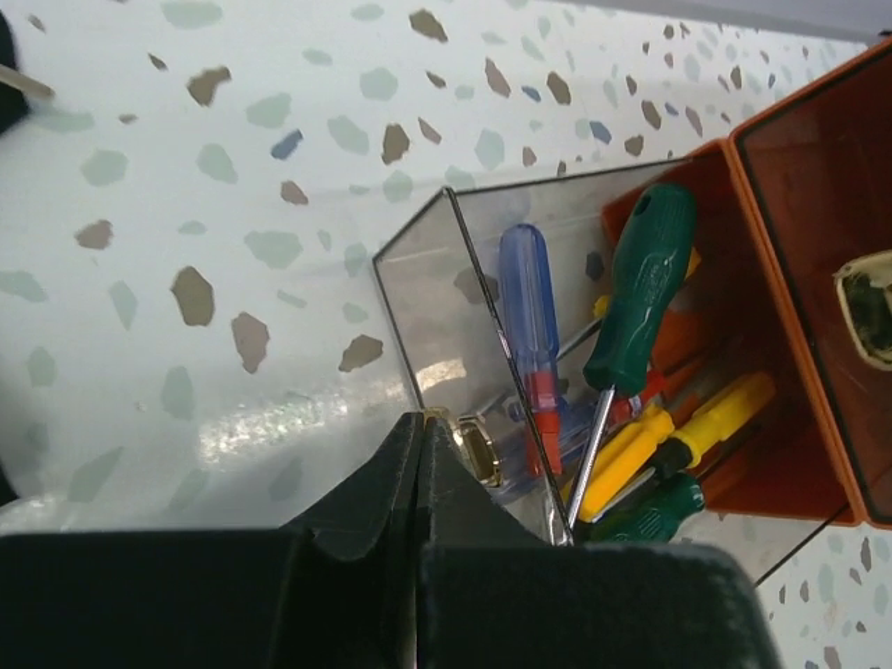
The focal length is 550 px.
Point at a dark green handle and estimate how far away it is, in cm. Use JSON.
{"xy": [651, 257], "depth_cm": 22.0}
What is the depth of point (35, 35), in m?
0.174
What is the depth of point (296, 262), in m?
0.200
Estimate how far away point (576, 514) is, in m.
0.203
